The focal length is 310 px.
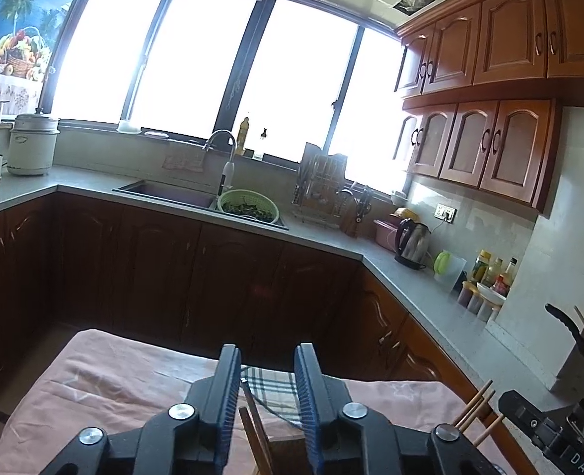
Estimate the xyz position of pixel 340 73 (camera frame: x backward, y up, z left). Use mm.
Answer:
(-1753, 1026, -321)

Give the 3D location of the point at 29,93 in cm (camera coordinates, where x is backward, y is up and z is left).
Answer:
(-127.9, 99.1, 158.4)

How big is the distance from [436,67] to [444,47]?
0.435 feet

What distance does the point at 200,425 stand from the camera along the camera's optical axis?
0.231 feet

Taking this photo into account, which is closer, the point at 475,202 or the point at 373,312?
the point at 373,312

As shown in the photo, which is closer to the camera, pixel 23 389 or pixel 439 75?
pixel 23 389

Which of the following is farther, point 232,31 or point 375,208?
point 375,208

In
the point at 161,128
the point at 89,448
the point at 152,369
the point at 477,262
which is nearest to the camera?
the point at 89,448

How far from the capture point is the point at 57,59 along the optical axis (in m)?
1.376

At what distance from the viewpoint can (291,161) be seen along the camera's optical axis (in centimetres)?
180.5

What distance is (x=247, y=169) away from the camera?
5.753 ft

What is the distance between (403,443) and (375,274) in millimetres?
1221

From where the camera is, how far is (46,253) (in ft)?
3.757

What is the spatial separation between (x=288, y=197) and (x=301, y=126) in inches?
17.20

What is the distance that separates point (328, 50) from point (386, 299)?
4.960ft

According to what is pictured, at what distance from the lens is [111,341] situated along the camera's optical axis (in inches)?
16.42

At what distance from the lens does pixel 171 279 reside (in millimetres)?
1280

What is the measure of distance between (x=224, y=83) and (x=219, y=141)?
0.363 metres

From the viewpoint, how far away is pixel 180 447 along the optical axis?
0.062 metres

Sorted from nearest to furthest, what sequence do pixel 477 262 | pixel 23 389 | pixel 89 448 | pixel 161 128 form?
pixel 89 448, pixel 23 389, pixel 477 262, pixel 161 128

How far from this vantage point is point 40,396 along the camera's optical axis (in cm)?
25.8

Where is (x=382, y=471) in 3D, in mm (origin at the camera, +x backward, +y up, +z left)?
(-54, -51, -22)

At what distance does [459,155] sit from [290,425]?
56.71 inches
